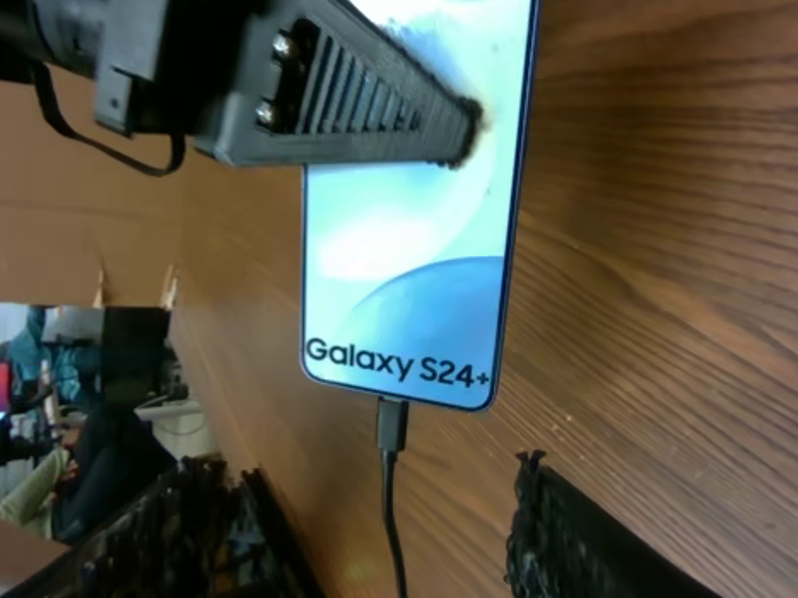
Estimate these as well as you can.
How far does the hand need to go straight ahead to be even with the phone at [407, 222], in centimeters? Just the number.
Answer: 10.9
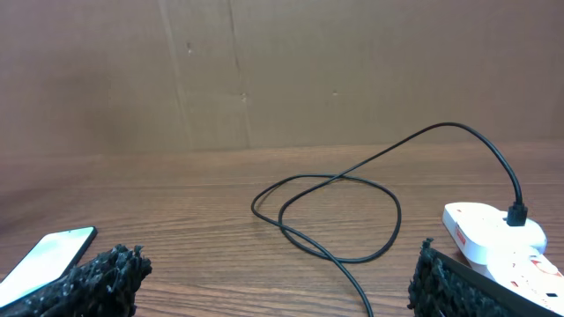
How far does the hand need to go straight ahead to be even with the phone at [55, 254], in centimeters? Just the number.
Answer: 21.3
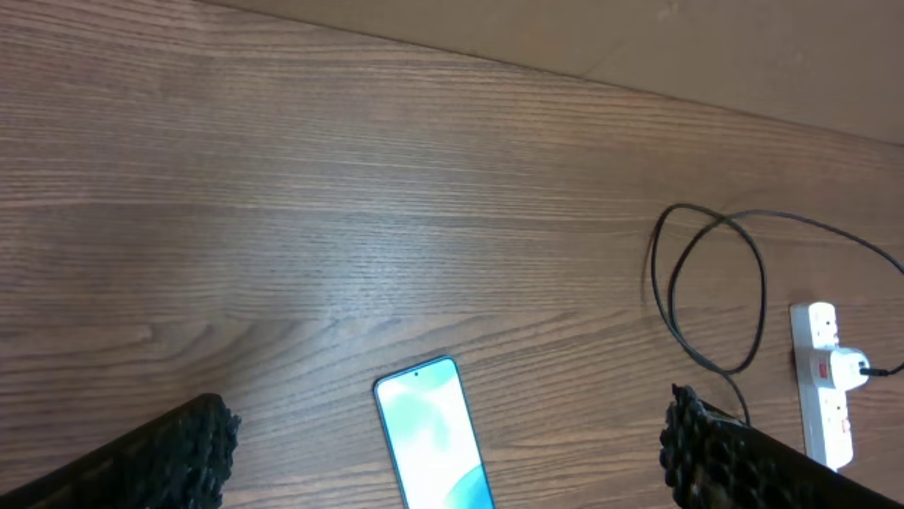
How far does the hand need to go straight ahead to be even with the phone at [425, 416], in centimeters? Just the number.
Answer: 22.0
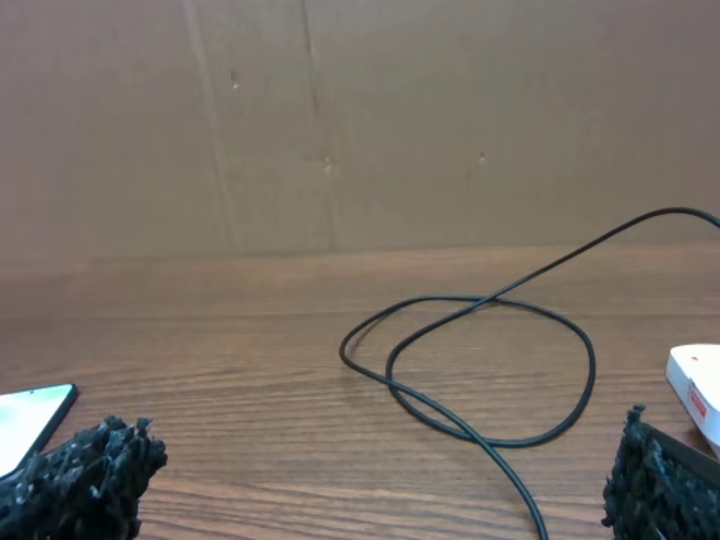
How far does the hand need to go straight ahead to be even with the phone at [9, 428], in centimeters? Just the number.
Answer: 21.8
